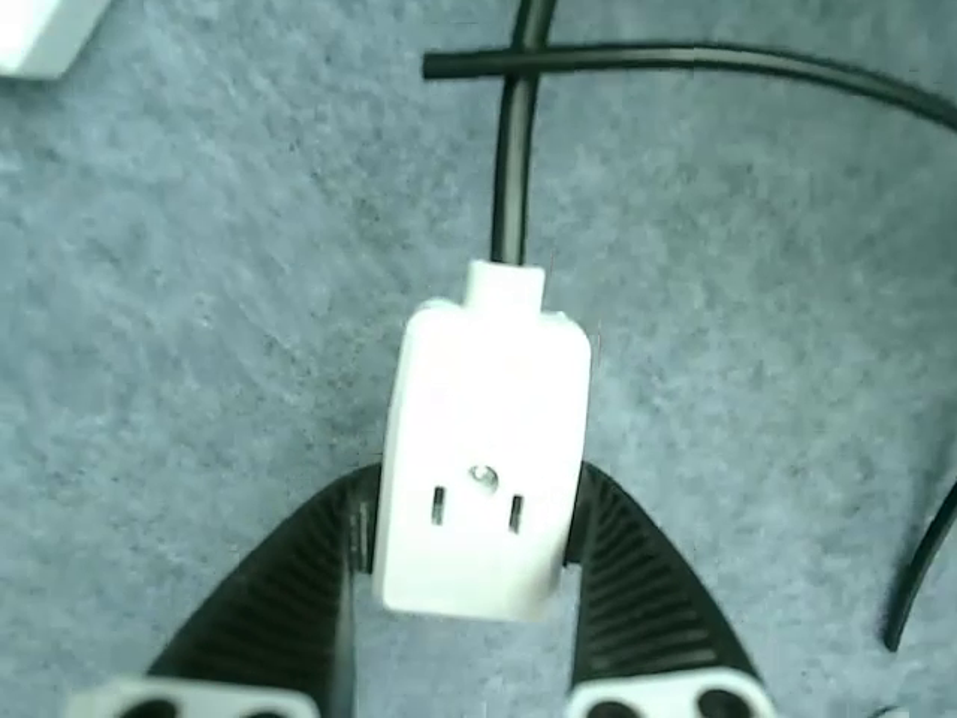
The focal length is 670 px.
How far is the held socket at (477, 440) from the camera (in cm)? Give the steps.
Actual span ≈ 3.3 cm
Opposite edges: (386, 430), (582, 452)
Span in pixels = √((582 − 386)² + (452 − 430)²) = 197 px
Depth = focal length × actual span ÷ span in pixels = 670 × 3.3 ÷ 197 = 11.2 cm
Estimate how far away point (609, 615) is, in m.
0.090
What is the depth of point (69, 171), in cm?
15.1
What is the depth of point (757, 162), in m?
0.156
